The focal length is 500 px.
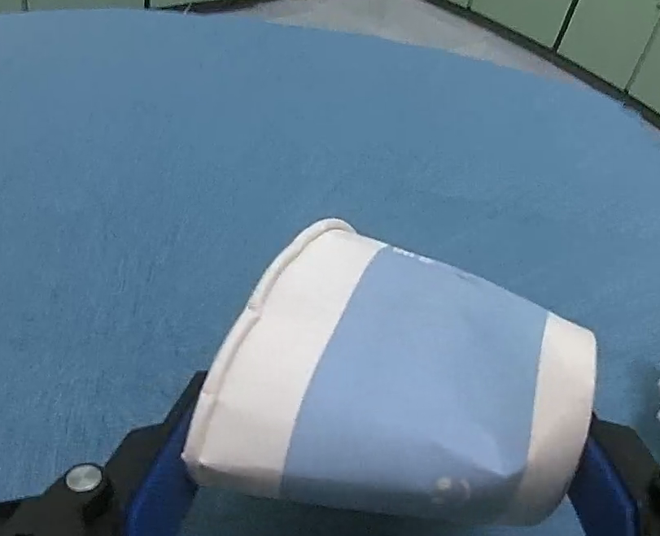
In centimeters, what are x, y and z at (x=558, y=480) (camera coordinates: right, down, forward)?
(4.2, 4.0, 8.0)

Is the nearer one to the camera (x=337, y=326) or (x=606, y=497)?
(x=606, y=497)

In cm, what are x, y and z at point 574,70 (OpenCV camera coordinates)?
(106.3, -87.4, 188.2)

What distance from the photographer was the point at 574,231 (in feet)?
0.743

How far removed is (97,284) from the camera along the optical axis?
0.537 ft

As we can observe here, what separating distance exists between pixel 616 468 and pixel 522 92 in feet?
1.054

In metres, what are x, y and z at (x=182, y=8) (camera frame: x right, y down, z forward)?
(-0.552, -0.920, 1.570)

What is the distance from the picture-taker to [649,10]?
1.506m

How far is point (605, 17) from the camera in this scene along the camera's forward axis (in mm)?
1662

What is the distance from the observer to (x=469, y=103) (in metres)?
0.300

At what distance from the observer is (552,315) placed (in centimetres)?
10.3

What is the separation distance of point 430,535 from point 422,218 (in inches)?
5.25

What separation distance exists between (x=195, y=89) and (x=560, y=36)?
2124 millimetres

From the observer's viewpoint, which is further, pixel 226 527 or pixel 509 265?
pixel 509 265

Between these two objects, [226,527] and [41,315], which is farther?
[41,315]

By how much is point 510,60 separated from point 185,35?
187.7 cm

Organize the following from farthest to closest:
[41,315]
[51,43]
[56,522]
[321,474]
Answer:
1. [51,43]
2. [41,315]
3. [321,474]
4. [56,522]

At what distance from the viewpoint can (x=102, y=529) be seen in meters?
0.065

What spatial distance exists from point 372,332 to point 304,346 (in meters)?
0.013

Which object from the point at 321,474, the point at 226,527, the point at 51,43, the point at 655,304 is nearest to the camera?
the point at 321,474

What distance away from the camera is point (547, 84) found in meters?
0.354

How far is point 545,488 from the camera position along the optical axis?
80 millimetres

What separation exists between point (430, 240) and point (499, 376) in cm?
12.0
